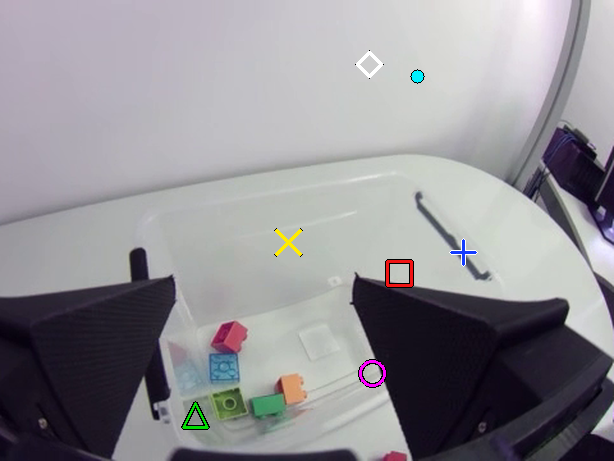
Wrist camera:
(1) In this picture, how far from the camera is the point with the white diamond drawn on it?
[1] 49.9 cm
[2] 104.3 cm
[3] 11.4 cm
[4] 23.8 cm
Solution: [1] 49.9 cm
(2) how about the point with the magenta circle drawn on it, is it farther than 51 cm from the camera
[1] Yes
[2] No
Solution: [2] No
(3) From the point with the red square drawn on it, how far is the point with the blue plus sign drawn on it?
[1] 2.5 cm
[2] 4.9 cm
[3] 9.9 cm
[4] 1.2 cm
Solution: [3] 9.9 cm
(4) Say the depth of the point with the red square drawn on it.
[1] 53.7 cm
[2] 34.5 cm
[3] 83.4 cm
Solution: [2] 34.5 cm
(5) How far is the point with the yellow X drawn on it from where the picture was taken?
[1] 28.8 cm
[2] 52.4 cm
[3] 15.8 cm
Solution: [1] 28.8 cm
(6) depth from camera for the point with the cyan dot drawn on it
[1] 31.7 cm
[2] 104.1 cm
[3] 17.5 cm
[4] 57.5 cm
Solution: [4] 57.5 cm
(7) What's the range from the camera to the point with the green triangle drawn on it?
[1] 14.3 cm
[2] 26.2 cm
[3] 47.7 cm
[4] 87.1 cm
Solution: [1] 14.3 cm
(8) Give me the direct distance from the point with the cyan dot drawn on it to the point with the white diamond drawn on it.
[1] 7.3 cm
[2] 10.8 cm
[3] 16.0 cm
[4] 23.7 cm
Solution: [3] 16.0 cm
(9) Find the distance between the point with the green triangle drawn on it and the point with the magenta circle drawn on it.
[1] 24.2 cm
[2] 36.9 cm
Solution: [1] 24.2 cm
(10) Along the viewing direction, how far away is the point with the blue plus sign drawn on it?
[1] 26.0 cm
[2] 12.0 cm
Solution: [1] 26.0 cm
